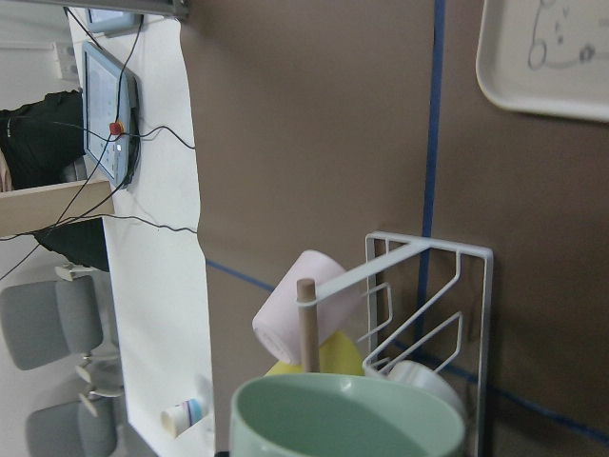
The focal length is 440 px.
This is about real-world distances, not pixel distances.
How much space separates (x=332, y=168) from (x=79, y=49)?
36.96 inches

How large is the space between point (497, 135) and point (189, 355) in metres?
0.939

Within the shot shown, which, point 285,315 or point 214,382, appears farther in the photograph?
point 214,382

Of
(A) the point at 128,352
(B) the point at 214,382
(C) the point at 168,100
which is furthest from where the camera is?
(A) the point at 128,352

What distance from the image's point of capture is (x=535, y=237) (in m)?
0.368

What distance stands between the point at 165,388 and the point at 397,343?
961 millimetres

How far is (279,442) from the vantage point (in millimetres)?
186

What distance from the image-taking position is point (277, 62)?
527 millimetres

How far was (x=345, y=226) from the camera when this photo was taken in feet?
1.677

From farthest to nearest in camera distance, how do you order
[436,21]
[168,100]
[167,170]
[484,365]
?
1. [167,170]
2. [168,100]
3. [484,365]
4. [436,21]

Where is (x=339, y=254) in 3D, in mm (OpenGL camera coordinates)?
(41, -28, -528)

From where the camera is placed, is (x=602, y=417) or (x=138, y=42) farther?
(x=138, y=42)

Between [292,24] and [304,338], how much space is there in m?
0.354

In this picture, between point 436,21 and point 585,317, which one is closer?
point 585,317

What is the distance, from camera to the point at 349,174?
49.1 centimetres

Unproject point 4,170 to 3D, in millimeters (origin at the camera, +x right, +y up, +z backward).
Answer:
(-962, 193, -1410)

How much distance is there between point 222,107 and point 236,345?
1.249 feet

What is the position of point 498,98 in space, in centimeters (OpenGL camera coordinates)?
(15.7, 10.8, -35.9)

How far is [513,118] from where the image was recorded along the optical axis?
359 mm

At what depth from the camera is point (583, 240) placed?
0.343 m

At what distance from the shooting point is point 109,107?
3.359 ft

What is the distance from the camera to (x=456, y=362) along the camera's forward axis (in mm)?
449

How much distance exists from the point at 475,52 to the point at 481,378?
0.294 m
